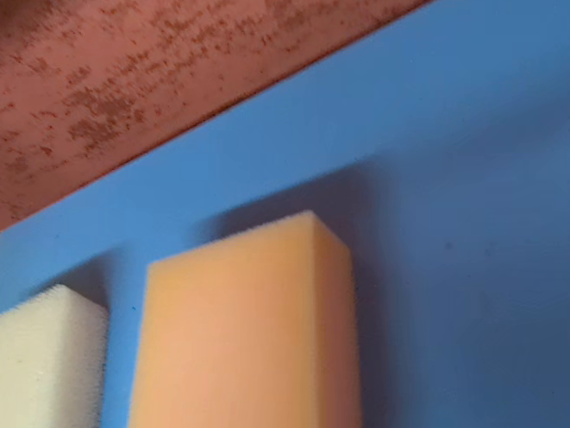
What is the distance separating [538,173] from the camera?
0.598ft

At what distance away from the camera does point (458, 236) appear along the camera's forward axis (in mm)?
187

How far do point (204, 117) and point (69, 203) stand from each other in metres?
0.14

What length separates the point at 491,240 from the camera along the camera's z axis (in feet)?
0.59

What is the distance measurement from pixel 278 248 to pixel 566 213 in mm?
79

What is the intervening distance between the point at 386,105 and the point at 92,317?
14.8 centimetres

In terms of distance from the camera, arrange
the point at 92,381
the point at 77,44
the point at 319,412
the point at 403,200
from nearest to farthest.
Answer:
the point at 319,412 < the point at 403,200 < the point at 92,381 < the point at 77,44

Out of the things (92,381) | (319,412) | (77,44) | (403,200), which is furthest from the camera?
(77,44)

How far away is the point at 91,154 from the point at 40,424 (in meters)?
0.28

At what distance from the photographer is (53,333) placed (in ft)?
0.77

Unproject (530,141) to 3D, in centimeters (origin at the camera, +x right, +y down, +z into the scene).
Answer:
(7.1, -2.0, 18.8)

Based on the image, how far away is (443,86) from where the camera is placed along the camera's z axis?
8.42 inches

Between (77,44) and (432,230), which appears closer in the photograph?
(432,230)

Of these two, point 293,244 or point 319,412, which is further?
point 293,244

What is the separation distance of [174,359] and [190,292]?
0.071ft

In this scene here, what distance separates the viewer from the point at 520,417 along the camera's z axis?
157 mm

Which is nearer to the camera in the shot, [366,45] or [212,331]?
[212,331]

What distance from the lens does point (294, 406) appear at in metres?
0.16

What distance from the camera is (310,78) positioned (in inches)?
10.04

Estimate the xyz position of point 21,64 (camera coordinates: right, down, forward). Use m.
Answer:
(-0.179, -0.095, 0.371)

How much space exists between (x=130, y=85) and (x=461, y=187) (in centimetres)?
26.9

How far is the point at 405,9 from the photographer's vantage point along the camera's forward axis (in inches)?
14.15

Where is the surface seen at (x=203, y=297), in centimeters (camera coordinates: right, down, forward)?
(-2.8, 2.6, 19.1)
